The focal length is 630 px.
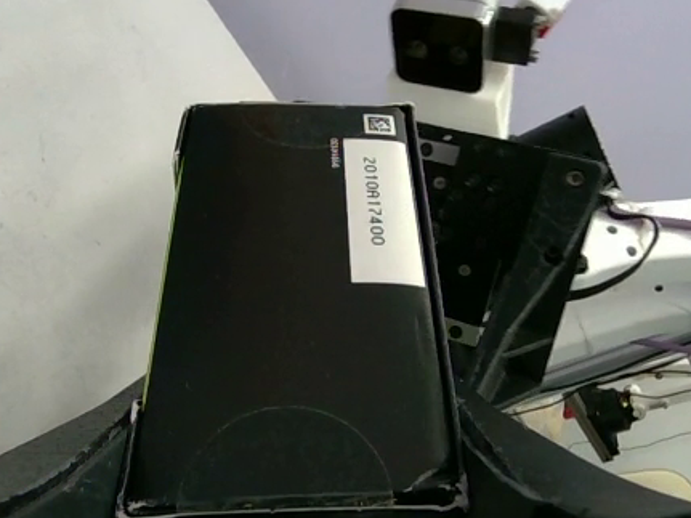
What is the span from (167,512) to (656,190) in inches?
33.50

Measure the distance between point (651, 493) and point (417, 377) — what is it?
4.1 centimetres

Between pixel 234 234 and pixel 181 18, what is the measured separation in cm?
64.0

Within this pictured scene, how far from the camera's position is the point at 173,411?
99 mm

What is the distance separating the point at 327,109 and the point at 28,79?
1.320ft

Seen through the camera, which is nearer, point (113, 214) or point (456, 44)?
point (456, 44)

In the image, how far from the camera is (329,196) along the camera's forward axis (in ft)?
0.43

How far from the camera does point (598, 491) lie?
0.07 metres

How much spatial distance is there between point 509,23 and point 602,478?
220mm

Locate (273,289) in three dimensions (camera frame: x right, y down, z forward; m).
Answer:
(-0.013, 0.006, 0.116)

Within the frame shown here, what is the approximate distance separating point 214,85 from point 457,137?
466 millimetres

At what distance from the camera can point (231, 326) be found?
4.35 inches

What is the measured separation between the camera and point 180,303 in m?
0.11

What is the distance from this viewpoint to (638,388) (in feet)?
5.18

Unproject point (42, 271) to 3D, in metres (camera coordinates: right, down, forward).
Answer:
(-0.196, 0.008, 0.401)

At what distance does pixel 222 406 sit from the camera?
100 mm

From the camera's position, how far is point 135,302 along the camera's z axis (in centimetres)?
45.6

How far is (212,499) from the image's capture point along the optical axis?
0.298 ft

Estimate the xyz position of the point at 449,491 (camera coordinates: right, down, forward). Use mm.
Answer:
(16, 35, 93)

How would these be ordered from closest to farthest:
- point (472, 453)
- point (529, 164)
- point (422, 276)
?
point (472, 453)
point (422, 276)
point (529, 164)

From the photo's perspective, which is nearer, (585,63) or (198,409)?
(198,409)

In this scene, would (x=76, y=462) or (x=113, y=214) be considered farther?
(x=113, y=214)

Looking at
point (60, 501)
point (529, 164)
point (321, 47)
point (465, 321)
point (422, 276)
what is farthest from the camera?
point (321, 47)
